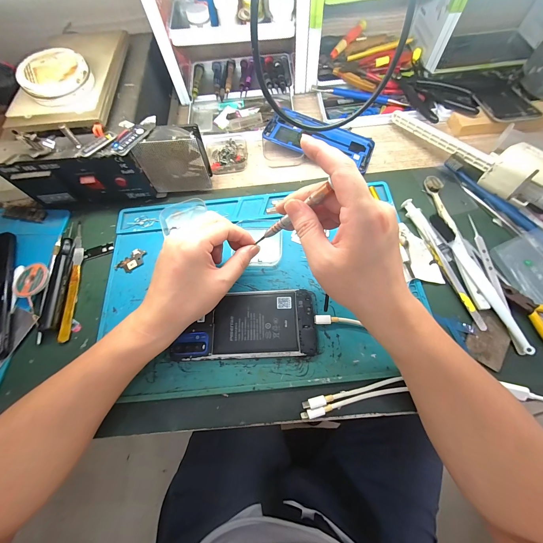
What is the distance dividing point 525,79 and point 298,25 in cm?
35.2

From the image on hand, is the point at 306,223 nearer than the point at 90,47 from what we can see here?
Yes

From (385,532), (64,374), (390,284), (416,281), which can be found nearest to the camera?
(390,284)

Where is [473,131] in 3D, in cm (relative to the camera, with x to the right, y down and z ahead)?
(30.2, -20.9, 37.0)

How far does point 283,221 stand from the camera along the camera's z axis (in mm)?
235

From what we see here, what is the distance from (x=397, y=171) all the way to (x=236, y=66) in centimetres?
36.1

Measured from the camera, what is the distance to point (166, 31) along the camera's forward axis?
34.5 centimetres

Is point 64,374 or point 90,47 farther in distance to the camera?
point 90,47

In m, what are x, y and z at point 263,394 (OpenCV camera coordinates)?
(-0.008, 0.129, 0.258)

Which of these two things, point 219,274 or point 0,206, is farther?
point 0,206

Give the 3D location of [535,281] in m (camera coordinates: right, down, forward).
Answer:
(0.299, 0.011, 0.281)

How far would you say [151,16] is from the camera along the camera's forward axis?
1.072ft

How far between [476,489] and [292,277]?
24.0cm

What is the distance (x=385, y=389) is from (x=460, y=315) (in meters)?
0.120

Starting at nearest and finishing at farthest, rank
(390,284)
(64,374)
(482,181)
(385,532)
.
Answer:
(390,284)
(64,374)
(482,181)
(385,532)

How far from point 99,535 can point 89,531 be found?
0.036 meters

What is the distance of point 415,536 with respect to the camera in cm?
37.9

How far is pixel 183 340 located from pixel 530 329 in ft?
1.202

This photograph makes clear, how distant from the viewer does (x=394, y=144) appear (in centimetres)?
38.4

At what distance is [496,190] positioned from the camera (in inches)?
12.27

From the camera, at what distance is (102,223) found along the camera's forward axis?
1.169ft

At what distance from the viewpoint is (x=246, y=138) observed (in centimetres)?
39.3

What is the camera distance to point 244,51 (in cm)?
46.5
